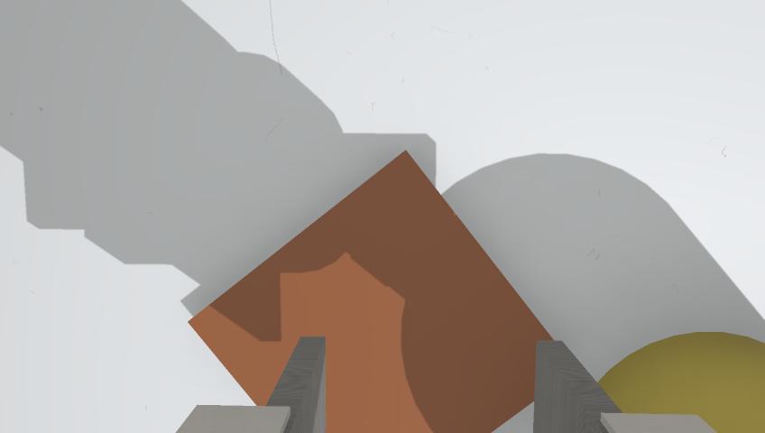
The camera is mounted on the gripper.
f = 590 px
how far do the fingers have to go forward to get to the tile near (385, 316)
~30 mm
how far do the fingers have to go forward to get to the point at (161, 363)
~38 mm
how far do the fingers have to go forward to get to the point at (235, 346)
~29 mm
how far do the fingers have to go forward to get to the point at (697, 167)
~40 mm
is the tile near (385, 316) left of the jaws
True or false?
True
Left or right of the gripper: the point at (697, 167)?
Right
